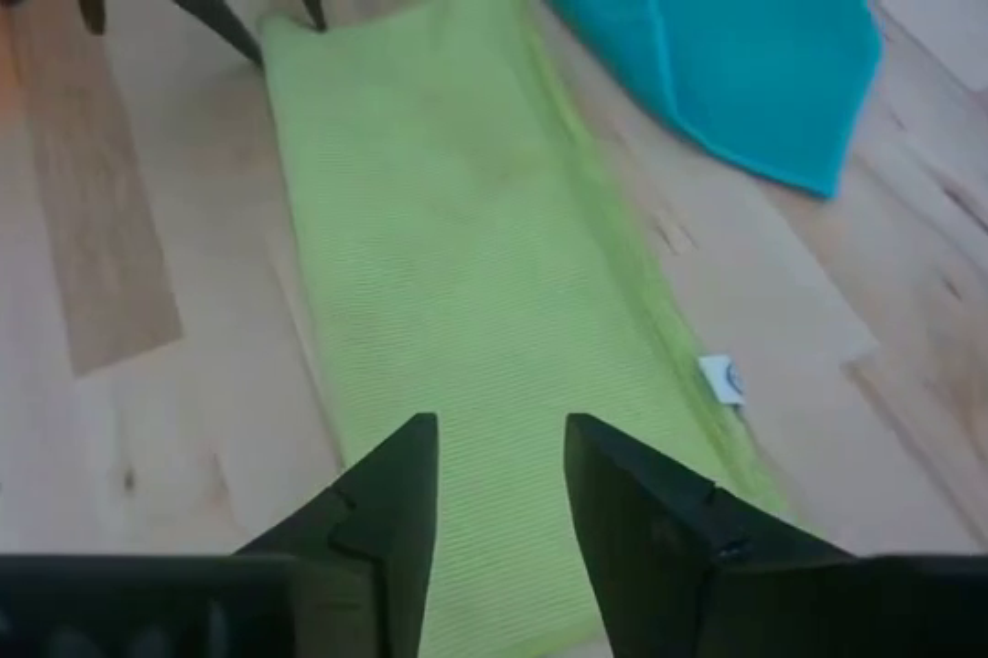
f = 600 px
left shift needed to align gripper with the teal towel near <749, 72>? Answer: No
Robot, how far are your fingertips from the green towel near <498, 322>, in inches? Just the number. Answer: 5.5
How far is the small white tag near <718, 366> beyond where the jaws currently end, along the gripper axis, in inches? Just the number. Answer: 4.8
Is the small white tag near <718, 366> on the gripper's line, within 2 inches? Answer: No
